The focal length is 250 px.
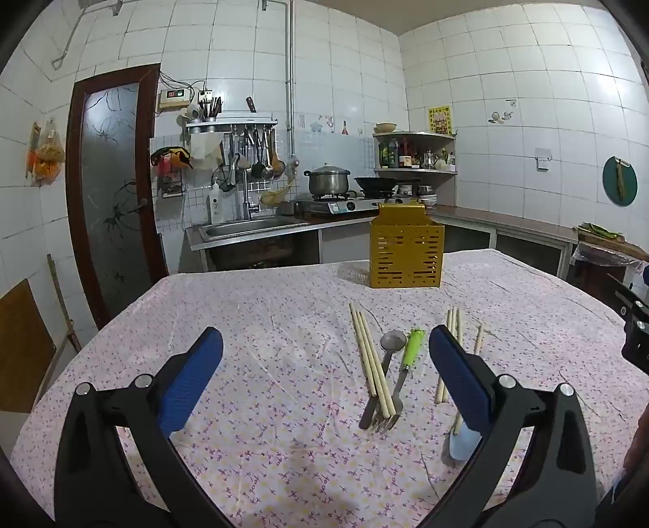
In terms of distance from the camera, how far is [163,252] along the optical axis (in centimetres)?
136.2

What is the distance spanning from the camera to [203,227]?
1.320 m

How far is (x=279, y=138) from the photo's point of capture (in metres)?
1.579

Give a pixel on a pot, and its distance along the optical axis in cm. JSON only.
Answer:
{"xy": [327, 181], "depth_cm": 144.3}

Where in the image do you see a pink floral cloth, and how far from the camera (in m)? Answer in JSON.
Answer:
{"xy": [264, 325], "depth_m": 0.386}

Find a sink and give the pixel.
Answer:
(252, 228)

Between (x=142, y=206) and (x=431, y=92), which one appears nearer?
(x=142, y=206)

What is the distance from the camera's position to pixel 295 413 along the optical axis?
0.221 metres

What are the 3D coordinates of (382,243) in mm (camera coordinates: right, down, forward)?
(116, -33, 489)

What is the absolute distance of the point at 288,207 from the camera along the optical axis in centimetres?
163.6

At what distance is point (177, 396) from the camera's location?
6.3 centimetres

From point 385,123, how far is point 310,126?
0.714 m

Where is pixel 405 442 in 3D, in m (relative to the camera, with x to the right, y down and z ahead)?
(0.074, 0.167, 0.175)

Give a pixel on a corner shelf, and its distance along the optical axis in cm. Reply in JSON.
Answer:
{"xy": [418, 156], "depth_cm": 201.9}

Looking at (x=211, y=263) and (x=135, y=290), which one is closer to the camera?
(x=211, y=263)

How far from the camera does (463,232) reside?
1.509 m

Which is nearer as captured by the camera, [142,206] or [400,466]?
[400,466]

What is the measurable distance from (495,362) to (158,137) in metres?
1.767

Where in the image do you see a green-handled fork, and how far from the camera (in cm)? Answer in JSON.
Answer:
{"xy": [408, 366], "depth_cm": 27.4}

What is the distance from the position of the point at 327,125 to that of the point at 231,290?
5.518 feet

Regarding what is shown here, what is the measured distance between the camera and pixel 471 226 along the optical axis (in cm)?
141.9

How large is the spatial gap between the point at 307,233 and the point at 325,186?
13.84 inches

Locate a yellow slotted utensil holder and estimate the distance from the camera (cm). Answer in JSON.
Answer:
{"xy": [406, 254], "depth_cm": 49.0}
